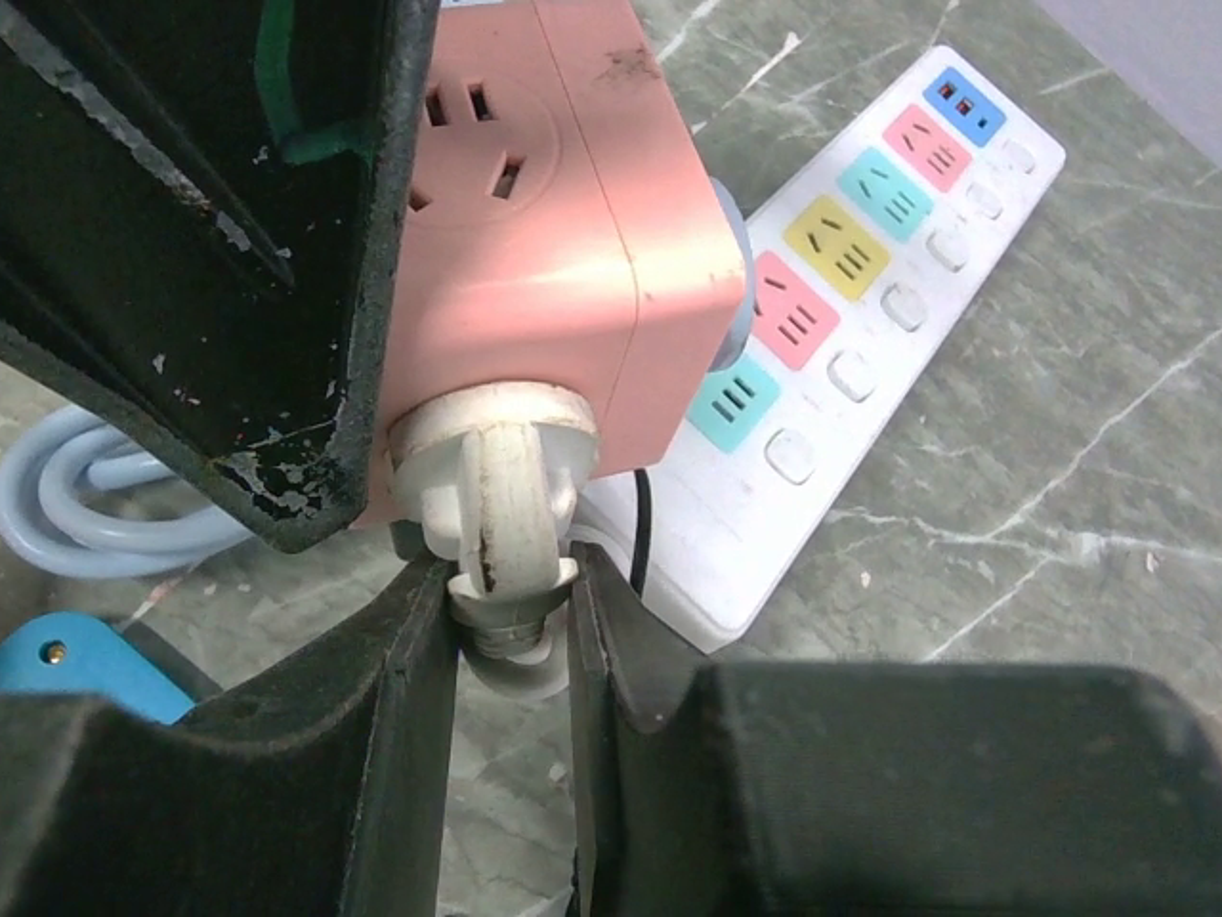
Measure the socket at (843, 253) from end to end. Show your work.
Actual span ~ 3.8 cm
Edge pixels: (802, 213), (873, 282)
Span in the image = sqrt((873 - 802)**2 + (282 - 213)**2) = 99 px
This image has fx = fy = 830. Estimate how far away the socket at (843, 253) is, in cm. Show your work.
Depth = focal length * actual span / span in the image = 830 * 3.8 / 99 = 31.9 cm
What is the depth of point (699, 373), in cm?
12.0
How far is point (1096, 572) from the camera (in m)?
0.326
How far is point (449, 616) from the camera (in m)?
0.132
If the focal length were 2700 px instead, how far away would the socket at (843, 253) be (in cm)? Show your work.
Depth = focal length * actual span / span in the image = 2700 * 3.8 / 99 = 103.6 cm
